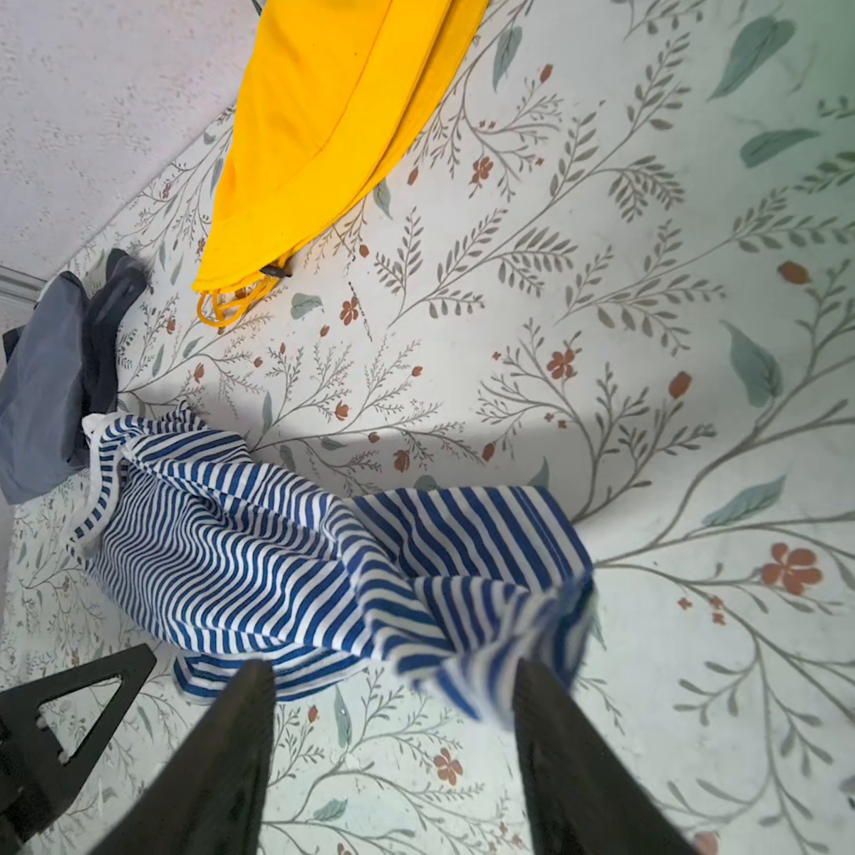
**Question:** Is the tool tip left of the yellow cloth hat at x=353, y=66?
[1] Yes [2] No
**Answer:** [2] No

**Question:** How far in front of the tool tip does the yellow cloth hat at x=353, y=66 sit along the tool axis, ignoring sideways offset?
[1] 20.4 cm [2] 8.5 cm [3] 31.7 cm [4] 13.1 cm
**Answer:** [3] 31.7 cm

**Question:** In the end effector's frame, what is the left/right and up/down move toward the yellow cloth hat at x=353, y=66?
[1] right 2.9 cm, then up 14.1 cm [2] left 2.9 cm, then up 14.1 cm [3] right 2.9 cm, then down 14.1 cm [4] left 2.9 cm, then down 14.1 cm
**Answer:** [2] left 2.9 cm, then up 14.1 cm

